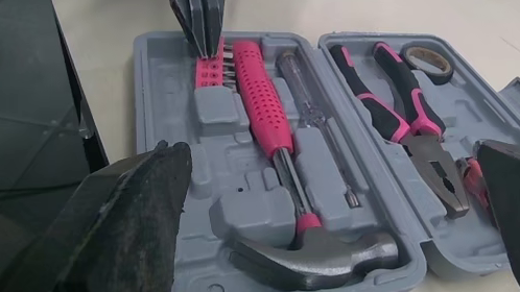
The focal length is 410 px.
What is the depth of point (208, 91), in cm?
25.1
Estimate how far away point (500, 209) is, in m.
0.09
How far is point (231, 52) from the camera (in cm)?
28.9
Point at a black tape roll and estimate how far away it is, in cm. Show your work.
Position in the image: (422, 58)
Edges: (406, 47), (450, 78)
Apparent size = sqrt((450 - 406)^2 + (78 - 47)^2) = 54 px
Physical size: about 4.7 cm
Depth = focal length * physical size / apparent size = 410 * 4.7 / 54 = 35.7 cm
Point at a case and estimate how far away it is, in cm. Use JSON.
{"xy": [236, 198], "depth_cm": 20.2}
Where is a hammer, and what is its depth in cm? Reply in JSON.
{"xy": [320, 262], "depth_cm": 18.8}
